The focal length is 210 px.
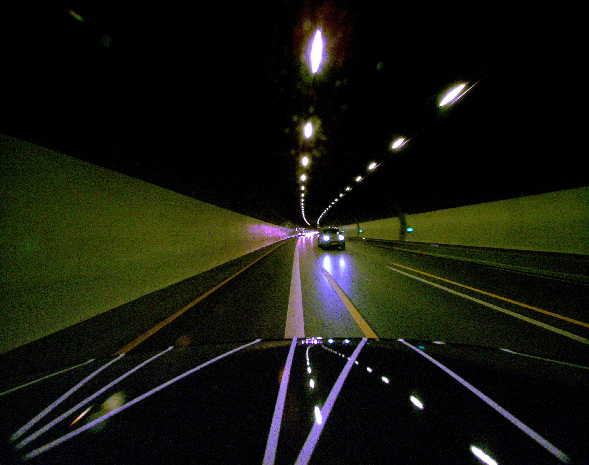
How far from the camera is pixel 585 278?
517 centimetres

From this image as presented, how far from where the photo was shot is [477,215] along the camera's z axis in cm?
1446

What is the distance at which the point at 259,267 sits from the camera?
1030 cm

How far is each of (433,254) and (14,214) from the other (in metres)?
14.0

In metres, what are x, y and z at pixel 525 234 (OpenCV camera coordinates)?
(12.73, 0.00, 11.43)

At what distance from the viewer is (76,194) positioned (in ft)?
12.7

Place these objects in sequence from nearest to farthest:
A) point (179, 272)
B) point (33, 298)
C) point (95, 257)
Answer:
point (33, 298) < point (95, 257) < point (179, 272)

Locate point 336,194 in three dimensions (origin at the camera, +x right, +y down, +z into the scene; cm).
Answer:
(698, -676, 3515)

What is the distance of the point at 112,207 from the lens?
4662 mm

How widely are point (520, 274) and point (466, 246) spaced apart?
399 inches

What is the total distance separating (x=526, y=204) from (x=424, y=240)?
30.7 ft

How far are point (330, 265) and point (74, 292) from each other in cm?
869

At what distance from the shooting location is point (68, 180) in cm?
368

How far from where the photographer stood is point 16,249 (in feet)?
10.3

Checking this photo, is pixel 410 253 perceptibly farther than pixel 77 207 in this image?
Yes

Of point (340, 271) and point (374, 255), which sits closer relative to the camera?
point (340, 271)

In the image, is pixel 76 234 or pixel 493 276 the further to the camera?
pixel 493 276

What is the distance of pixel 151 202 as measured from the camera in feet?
19.1

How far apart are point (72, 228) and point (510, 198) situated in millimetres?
18561

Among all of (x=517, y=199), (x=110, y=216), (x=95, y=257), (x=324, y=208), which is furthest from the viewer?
(x=324, y=208)

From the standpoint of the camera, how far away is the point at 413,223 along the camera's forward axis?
22.8 m

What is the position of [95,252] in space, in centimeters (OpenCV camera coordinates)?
(-419, 36, 433)

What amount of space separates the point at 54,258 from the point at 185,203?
4120 millimetres
